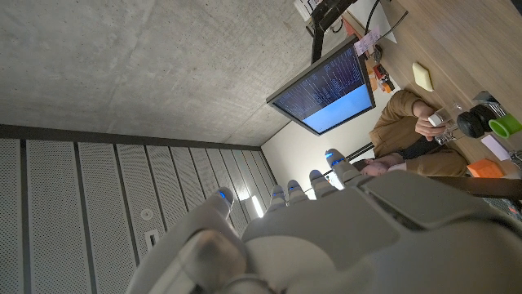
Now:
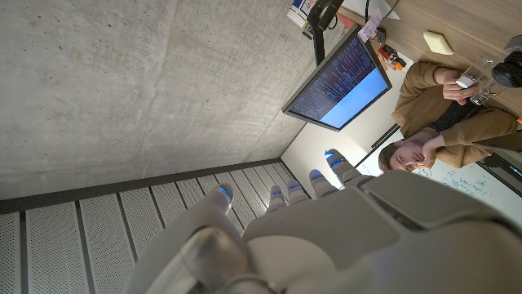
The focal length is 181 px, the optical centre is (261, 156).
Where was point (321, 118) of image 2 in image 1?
[304, 119]
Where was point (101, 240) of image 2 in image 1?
[46, 189]
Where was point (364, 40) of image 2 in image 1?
[358, 53]
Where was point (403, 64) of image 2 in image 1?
[391, 88]
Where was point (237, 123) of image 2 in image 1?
[223, 101]
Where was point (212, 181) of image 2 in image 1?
[186, 154]
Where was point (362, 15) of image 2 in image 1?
[364, 28]
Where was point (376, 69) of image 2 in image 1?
[364, 85]
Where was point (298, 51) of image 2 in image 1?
[298, 45]
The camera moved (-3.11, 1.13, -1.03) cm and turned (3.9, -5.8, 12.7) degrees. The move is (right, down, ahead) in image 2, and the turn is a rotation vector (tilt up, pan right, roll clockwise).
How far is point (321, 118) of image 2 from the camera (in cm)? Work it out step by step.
Match in image 1: (304, 119)
Lens distortion: small
Without the rotation = (304, 119) rotated by (-3.9, 5.8, -12.7) degrees = (315, 120)
Shift in x = 315 − 321 = -6 px, too small to triangulate
Estimated depth ≈ 95.6 cm
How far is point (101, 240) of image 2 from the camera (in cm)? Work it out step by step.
Match in image 1: (46, 189)
Lens distortion: small, but non-square pixels can throw off triangulation
Estimated depth ≈ 102.8 cm
